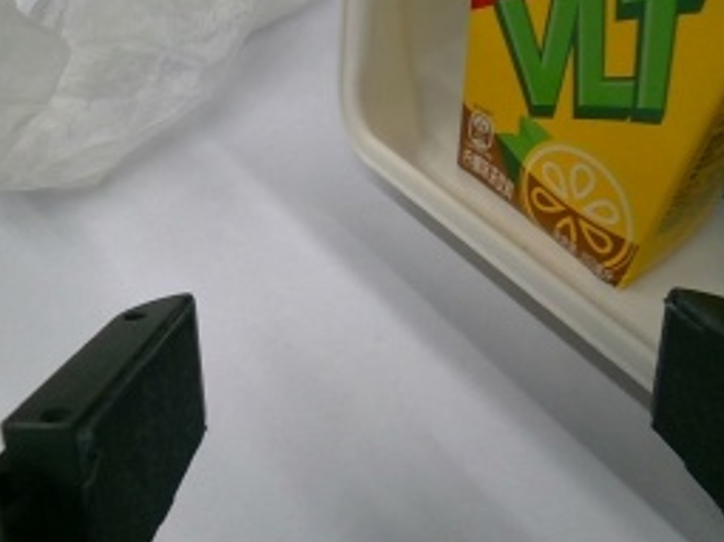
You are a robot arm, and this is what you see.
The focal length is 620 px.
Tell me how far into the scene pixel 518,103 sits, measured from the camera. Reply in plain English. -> It's roughly 15.6 cm from the lens.
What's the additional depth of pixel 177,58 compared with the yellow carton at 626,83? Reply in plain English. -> Something like 7.3 cm.
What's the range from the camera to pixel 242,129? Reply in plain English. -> Maybe 21.4 cm.
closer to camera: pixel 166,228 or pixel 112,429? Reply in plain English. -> Pixel 112,429 is the nearer one.
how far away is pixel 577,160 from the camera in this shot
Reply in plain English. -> The camera is 14.9 cm from pixel 577,160.
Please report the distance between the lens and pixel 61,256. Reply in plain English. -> About 18.9 cm.
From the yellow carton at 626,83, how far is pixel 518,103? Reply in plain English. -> roughly 3.3 cm
